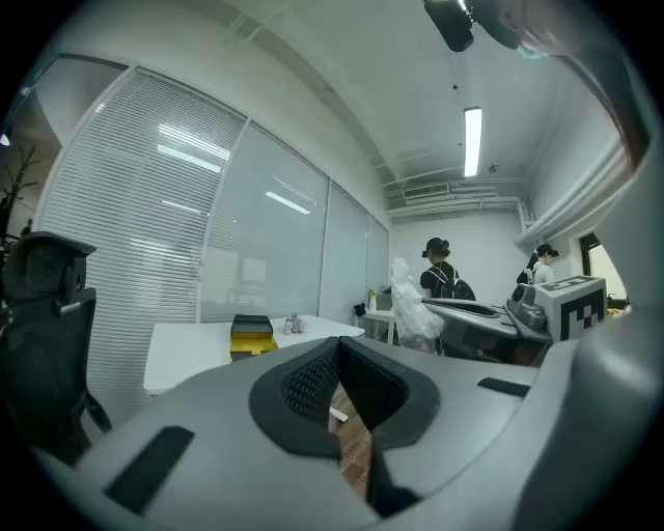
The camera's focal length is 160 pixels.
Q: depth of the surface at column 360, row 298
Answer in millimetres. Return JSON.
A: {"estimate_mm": 2255}
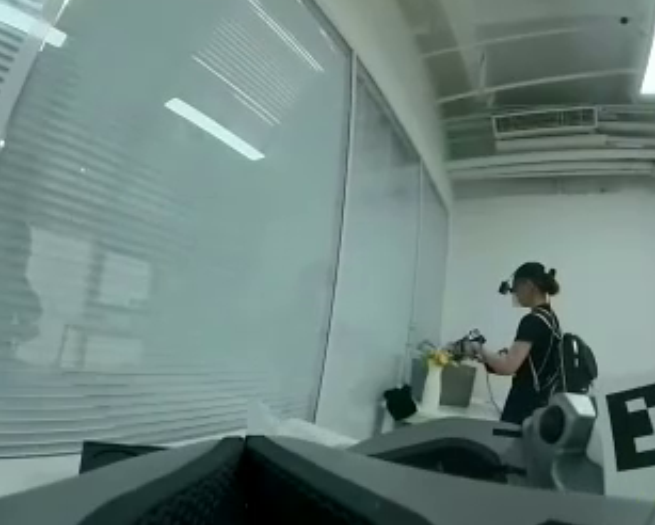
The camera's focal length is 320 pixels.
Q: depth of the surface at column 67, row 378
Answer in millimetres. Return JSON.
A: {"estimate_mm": 405}
